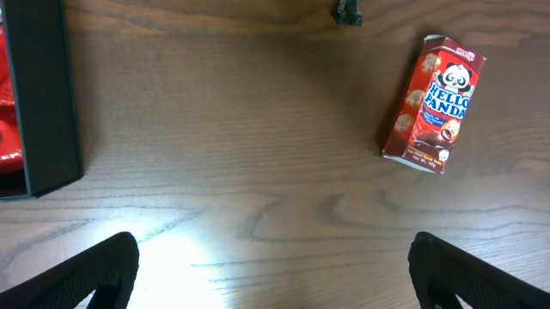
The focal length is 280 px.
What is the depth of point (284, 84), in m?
0.308
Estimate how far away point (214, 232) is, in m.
0.301
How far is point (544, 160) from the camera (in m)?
0.416
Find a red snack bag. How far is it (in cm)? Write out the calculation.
Position in the image: (445, 75)
Edges: (411, 166), (457, 43)
Apparent size = √((457 − 411)² + (166 − 43)²) = 131 px
Physical size ≈ 14.4 cm
Depth = focal length × physical size ÷ apparent size = 280 × 14.4 ÷ 131 = 30.8 cm
